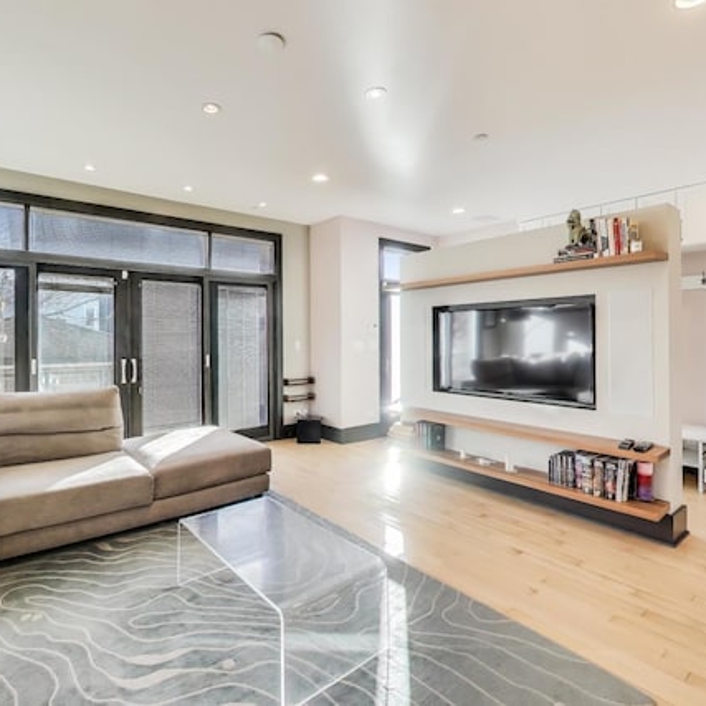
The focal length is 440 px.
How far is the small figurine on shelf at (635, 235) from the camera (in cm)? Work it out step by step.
Opposite edges: (634, 221), (636, 252)
True size ~ 20.7 cm
Apparent size = sqrt((636 - 634)**2 + (252 - 221)**2) = 31 px
Distance from the camera = focal length * true size / apparent size = 440 * 20.7 / 31 = 293.8 cm
